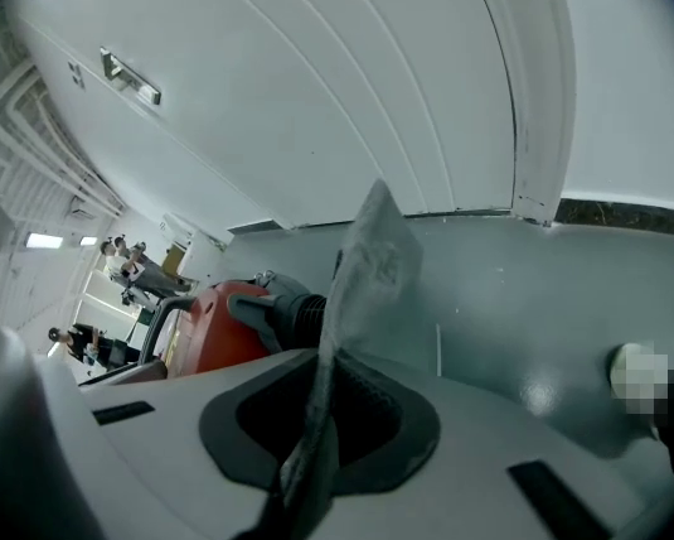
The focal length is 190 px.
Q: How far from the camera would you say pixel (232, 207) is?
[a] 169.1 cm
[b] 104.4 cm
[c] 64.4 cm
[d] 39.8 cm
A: b
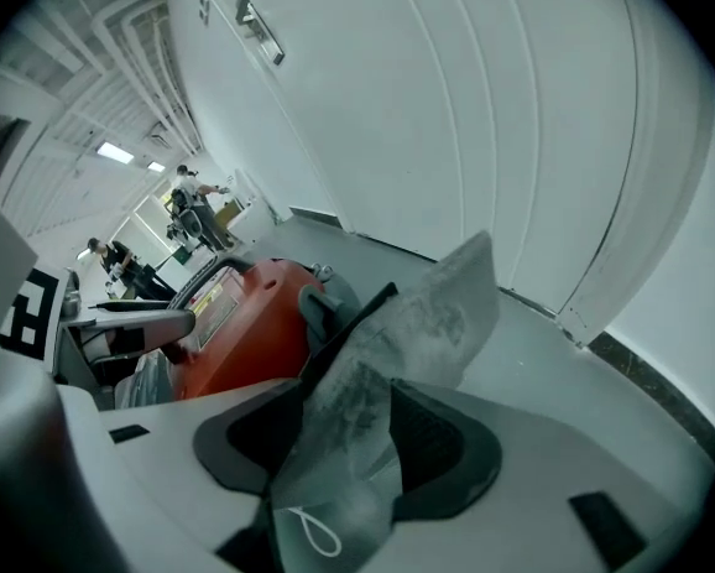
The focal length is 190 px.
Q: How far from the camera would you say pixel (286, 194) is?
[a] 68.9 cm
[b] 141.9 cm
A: b
